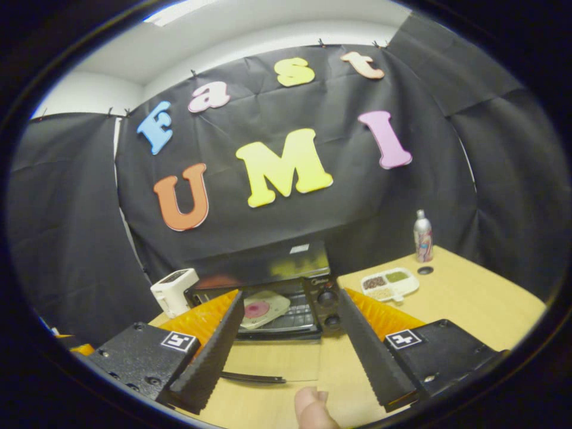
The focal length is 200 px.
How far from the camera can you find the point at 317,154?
2.411 ft

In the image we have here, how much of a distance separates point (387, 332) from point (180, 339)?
0.104 metres

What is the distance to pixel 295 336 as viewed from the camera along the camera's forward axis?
0.341m

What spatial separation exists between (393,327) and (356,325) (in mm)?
24

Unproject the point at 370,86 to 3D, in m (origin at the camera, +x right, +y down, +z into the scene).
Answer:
(0.411, -0.717, 0.668)

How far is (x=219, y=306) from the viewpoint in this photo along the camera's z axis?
0.113m

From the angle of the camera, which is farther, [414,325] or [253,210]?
[253,210]

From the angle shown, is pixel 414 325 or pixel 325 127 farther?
pixel 325 127

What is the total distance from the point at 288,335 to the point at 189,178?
806 millimetres

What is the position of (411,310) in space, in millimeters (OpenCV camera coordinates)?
(297, 257, 328)

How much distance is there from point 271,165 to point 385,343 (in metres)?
0.763

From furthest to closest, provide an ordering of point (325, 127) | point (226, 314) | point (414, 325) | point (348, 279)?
point (325, 127) → point (348, 279) → point (226, 314) → point (414, 325)

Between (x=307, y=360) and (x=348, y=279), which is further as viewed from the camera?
(x=348, y=279)

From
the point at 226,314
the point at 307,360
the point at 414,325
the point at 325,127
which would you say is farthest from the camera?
the point at 325,127

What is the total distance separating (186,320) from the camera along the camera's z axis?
0.086 metres

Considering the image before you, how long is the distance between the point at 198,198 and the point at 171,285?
0.440m

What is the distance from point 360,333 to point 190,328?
0.095 meters

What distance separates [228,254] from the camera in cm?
80.1

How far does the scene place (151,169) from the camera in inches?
30.49

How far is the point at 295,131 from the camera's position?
742 mm

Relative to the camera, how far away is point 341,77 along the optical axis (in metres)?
0.683

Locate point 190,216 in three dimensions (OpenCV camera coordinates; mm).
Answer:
(-433, 9, 802)

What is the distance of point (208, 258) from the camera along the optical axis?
2.671 ft
